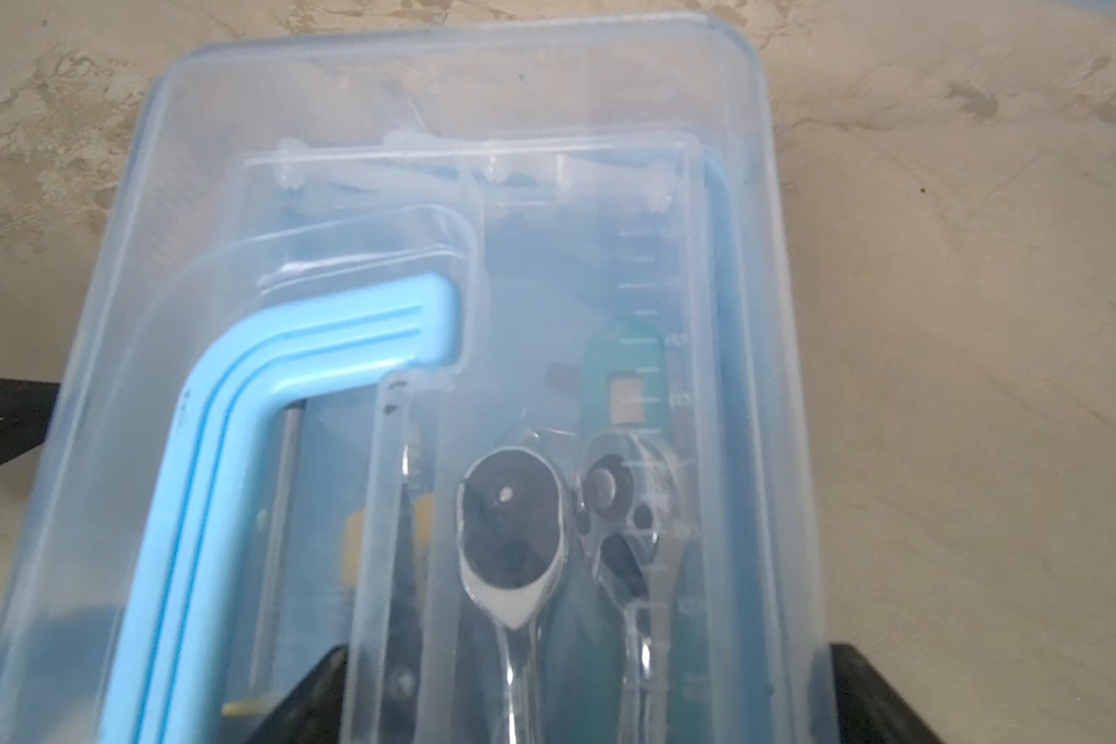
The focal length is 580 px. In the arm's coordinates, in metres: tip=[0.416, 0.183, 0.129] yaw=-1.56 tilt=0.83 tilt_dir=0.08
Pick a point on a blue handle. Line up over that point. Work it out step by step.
Blue handle: pixel (279, 405)
Where the gripper would land: (610, 639)
Offset right in the picture ≈ -0.061 m
Offset up in the picture ≈ 0.048 m
Picture right, in the arm's axes = (cos(yaw), sin(yaw)) = (cos(-1.56), sin(-1.56)) = (0.011, -1.000)
Picture up, in the arm's axes = (-sin(yaw), cos(yaw)) = (1.000, 0.011)
Move = offset right · picture right + offset up · picture up = -0.061 · (0.011, -1.000) + 0.048 · (1.000, 0.011) = (0.047, 0.062) m
Target = tip + move = (0.416, 0.183) + (0.047, 0.062) = (0.463, 0.245) m
Distance to move = √(0.047² + 0.062²) = 0.078 m
Lined up to begin with (within 0.02 m)? 0.078 ≥ 0.02, so no
